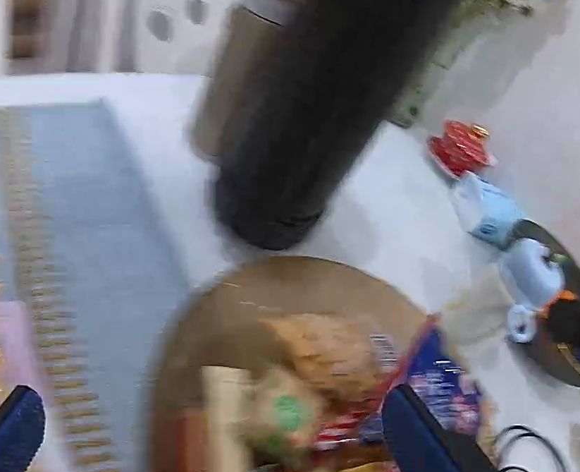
Prompt: Locate the green-label packet with one point.
Response: x=282, y=417

Prompt: Tell which is farther away: the spot at pixel x=132, y=261 or the spot at pixel x=366, y=158.
Response: the spot at pixel x=366, y=158

Prompt: tall black flask visible? Yes or no?
Response: yes

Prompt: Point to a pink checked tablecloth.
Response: I'd need a view that shows the pink checked tablecloth, and this one doesn't.

Prompt: Range to the spot at pixel x=450, y=462? In meters, please.
Response: 0.08 m

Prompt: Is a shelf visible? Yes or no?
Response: no

